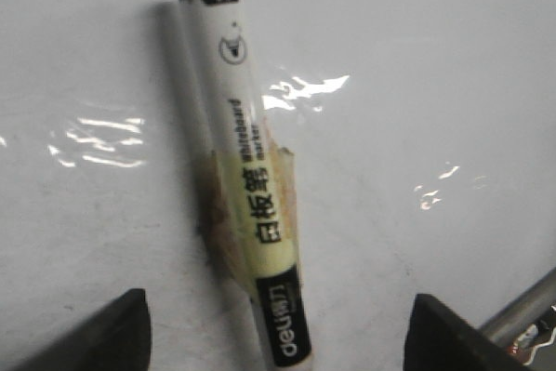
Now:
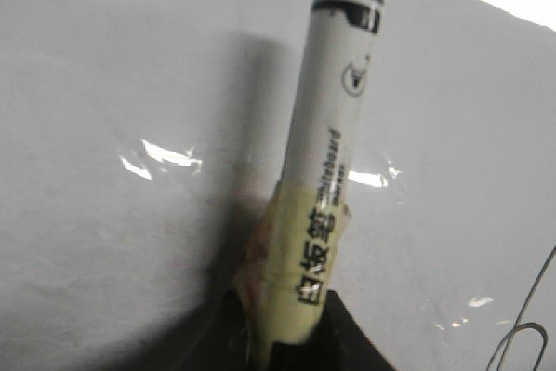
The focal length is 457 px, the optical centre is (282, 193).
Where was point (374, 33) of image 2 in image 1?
moved
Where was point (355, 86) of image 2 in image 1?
moved
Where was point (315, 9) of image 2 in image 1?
moved
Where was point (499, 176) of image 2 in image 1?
[390, 26]
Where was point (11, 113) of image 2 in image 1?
out of view
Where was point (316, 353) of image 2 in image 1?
on the gripper
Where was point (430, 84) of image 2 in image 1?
out of view
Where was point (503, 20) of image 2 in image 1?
out of view
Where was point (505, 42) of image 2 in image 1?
out of view
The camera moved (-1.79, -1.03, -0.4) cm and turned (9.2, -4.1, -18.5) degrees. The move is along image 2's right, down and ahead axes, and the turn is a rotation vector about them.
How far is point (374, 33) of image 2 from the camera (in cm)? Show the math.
In image 1: it moved, so can't triangulate
Estimated depth ≈ 8.8 cm
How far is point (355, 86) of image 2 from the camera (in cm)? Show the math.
In image 1: it moved, so can't triangulate
Estimated depth ≈ 8.6 cm
